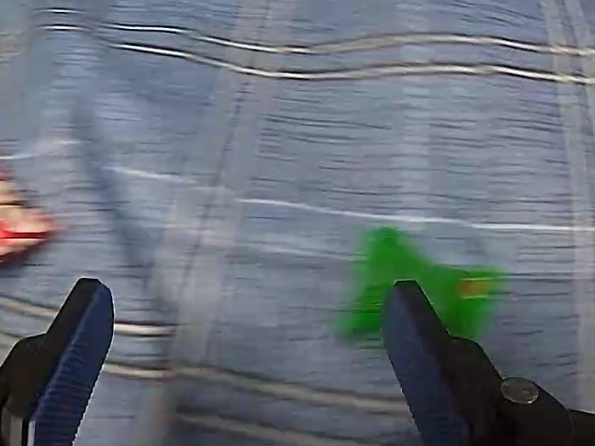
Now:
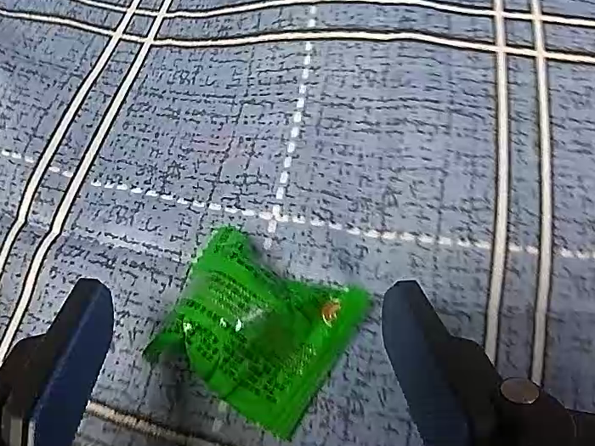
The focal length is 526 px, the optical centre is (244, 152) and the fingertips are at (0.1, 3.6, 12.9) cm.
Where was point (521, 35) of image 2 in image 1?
[575, 66]
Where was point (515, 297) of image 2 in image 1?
out of view
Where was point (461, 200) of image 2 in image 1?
[550, 195]
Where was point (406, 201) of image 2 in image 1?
[510, 199]
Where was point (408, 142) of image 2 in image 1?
[505, 153]
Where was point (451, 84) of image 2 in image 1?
[530, 106]
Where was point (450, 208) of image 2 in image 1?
[543, 202]
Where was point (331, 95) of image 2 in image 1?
[440, 118]
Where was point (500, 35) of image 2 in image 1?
[560, 66]
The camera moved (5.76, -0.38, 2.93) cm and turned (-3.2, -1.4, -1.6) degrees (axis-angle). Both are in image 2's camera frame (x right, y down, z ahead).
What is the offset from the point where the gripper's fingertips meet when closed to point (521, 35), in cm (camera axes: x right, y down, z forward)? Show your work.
Same point in image 1: (575, 66)
Lens distortion: too large to triangulate
Depth ≈ 16.5 cm
Right of the camera ≈ 9.9 cm
Down from the camera ≈ -4.2 cm
Offset = (right, down, depth) - fingertips = (9.9, -4.2, 16.5) - (0.1, 3.6, 12.9) = (9.8, -7.8, 3.6) cm
Between the fingers? no
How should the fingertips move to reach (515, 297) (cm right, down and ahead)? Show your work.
Same point in image 1: out of view, so can't triangulate
Depth ≈ 12.8 cm
Right of the camera ≈ 7.5 cm
Down from the camera ≈ 4.0 cm
Offset = (right, down, depth) - fingertips = (7.5, 4.0, 12.8) - (0.1, 3.6, 12.9) = (7.4, 0.4, -0.1) cm
Between the fingers? no
